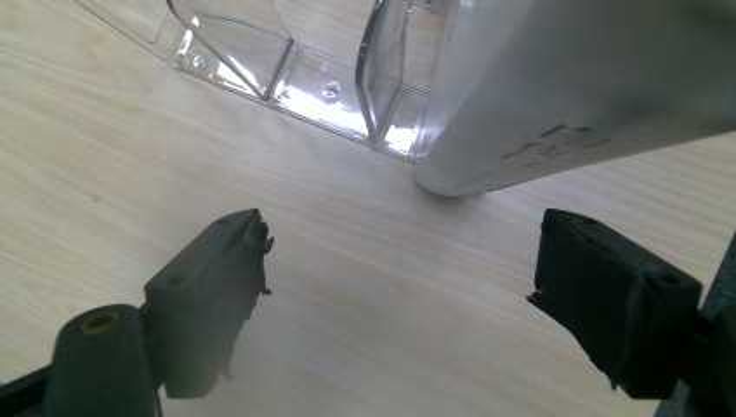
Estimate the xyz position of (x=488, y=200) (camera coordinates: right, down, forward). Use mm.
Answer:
(78, -5, 242)

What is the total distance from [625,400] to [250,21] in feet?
1.14

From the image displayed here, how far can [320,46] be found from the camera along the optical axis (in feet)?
0.84

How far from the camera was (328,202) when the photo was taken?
252 mm

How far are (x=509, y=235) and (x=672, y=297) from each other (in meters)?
0.18

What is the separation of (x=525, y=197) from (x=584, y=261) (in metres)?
0.17

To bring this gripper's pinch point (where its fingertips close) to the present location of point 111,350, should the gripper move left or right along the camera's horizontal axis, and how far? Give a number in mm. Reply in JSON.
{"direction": "left", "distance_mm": 47}

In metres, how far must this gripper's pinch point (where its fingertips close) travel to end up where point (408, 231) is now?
0.14

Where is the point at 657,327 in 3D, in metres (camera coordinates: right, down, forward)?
(0.051, 0.021, 0.066)

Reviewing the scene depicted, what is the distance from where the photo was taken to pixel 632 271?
6.9 centimetres

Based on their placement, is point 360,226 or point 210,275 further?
point 360,226

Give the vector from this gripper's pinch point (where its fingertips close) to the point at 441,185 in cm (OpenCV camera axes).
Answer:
(3.0, -1.9, 8.5)

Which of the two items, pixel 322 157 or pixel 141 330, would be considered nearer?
pixel 141 330

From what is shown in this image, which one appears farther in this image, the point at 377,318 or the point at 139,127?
the point at 139,127

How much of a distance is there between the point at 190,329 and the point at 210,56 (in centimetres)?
24.9

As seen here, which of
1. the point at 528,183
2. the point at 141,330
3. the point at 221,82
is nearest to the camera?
the point at 141,330

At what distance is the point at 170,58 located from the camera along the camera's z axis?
0.27 meters

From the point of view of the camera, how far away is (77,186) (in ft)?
0.89

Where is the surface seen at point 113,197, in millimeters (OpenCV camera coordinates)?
(-182, -8, 268)

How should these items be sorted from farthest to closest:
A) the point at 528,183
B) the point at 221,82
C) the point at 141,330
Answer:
the point at 221,82, the point at 528,183, the point at 141,330

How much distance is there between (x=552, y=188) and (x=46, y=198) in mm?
355

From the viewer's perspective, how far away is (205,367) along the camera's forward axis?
0.225ft

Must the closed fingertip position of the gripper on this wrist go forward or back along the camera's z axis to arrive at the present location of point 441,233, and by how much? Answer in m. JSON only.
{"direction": "forward", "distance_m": 0.132}

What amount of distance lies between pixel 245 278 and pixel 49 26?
323mm

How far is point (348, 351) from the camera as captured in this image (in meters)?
0.25

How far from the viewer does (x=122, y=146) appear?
269 mm

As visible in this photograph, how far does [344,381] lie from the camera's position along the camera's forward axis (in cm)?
24.7
